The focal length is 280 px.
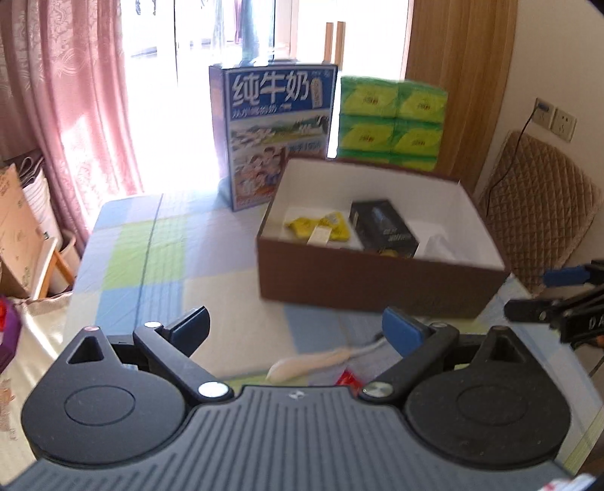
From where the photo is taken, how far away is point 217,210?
1.820ft

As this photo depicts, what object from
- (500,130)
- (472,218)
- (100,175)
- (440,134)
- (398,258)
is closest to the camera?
(398,258)

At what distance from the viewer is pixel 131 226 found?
1.653ft

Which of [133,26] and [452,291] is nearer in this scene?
[452,291]

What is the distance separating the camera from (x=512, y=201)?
29.48 inches

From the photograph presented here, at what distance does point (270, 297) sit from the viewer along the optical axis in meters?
0.389

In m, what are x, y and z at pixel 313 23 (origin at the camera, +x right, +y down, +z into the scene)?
(0.073, -0.924, 0.936)

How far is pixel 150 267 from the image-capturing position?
42.8 cm

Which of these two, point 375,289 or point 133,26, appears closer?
point 375,289

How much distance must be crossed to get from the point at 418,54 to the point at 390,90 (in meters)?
0.185

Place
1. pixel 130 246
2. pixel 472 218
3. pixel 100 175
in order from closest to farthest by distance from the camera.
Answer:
pixel 472 218 < pixel 130 246 < pixel 100 175

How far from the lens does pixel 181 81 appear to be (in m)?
1.237

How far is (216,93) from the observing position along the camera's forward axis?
419 mm

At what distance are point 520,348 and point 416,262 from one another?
248mm

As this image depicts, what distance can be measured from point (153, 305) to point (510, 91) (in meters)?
1.209

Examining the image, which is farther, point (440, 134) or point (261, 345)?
point (440, 134)

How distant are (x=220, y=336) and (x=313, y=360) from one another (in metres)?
0.126

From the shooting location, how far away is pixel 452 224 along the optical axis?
50.0 centimetres

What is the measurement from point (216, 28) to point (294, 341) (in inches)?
71.48

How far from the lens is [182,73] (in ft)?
3.997

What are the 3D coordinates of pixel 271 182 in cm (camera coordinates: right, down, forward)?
(-4.9, -11.7, 55.5)

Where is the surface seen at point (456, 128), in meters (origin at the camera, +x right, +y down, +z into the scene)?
(0.514, -0.361, 0.745)

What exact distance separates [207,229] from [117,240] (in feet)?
0.610
